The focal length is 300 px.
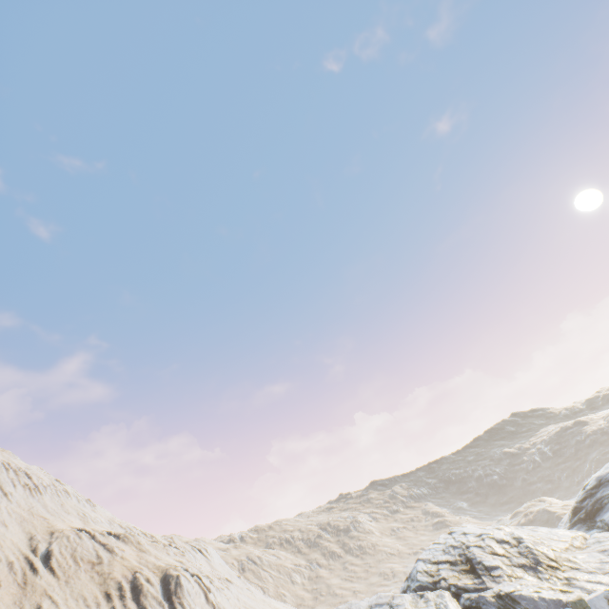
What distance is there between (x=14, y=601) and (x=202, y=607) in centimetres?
1736

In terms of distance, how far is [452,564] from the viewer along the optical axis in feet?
74.2

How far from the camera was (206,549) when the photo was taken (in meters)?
67.5

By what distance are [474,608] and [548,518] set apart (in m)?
75.2

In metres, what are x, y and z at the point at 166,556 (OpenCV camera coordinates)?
(-18.87, 34.53, 41.78)

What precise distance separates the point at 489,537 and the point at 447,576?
5.89 meters

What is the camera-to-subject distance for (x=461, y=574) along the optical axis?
2131 centimetres

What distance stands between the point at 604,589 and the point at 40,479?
257 ft

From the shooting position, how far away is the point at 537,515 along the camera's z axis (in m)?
71.8

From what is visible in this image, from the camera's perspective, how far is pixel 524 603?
1586 cm

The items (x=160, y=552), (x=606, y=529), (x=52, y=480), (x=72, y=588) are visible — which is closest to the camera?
(x=606, y=529)

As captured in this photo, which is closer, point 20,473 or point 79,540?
point 79,540

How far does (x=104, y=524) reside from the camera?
53281 millimetres

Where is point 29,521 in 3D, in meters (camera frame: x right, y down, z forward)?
(-38.48, 30.37, 42.53)

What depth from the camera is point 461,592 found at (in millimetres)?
19547

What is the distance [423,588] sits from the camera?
20.6 m

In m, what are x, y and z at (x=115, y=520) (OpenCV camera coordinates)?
(-36.08, 41.35, 58.16)

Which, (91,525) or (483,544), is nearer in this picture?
(483,544)

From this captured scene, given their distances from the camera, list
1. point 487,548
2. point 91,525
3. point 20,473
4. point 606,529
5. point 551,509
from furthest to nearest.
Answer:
point 551,509 > point 20,473 > point 91,525 > point 606,529 > point 487,548

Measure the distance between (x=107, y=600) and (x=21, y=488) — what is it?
3206 centimetres

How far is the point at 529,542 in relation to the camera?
22.6m

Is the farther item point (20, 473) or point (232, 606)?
point (20, 473)

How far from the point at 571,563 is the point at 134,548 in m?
48.8
